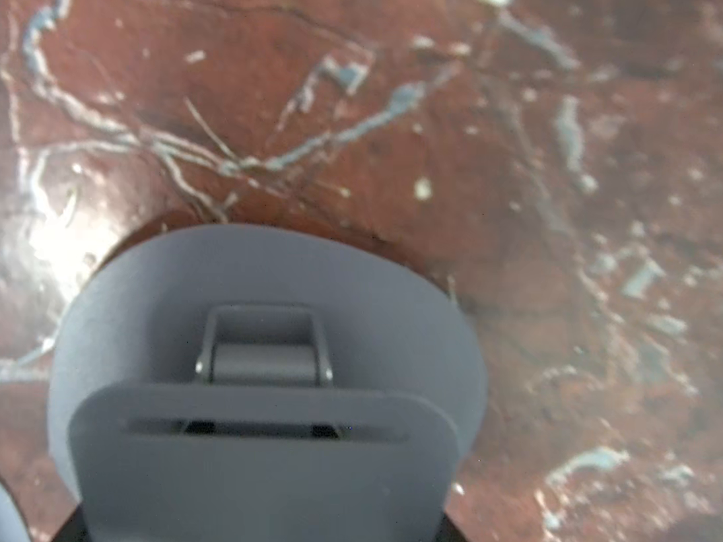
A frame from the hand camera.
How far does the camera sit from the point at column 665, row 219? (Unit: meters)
0.090 metres
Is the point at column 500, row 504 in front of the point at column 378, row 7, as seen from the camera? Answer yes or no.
no
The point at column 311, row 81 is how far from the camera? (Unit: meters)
0.066 metres
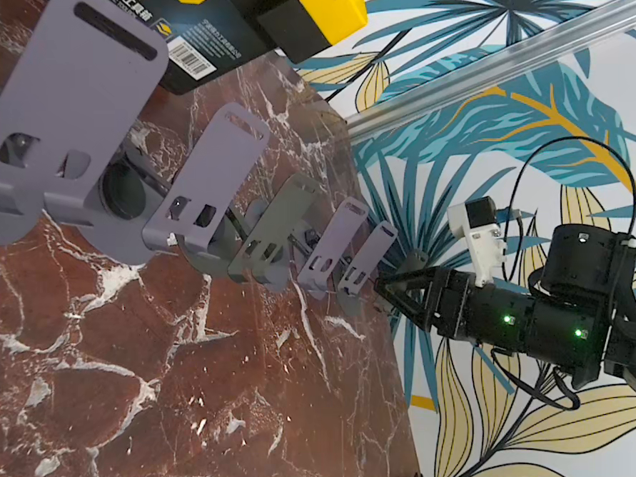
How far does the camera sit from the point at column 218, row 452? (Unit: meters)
0.321 metres
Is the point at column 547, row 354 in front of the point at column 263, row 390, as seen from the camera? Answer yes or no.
no
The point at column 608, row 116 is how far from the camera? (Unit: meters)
0.759 metres
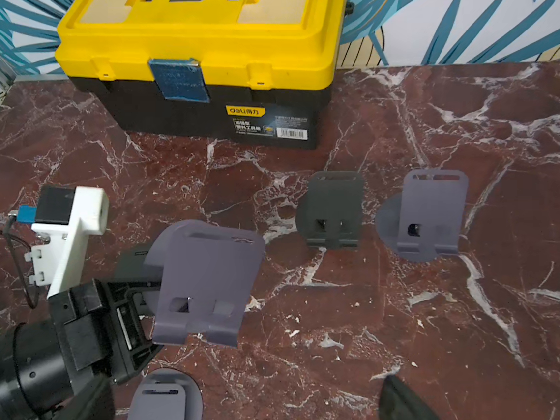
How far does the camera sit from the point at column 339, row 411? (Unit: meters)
0.349 metres
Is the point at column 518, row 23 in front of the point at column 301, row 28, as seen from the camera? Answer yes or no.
no
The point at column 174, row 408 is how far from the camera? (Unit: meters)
0.340 metres
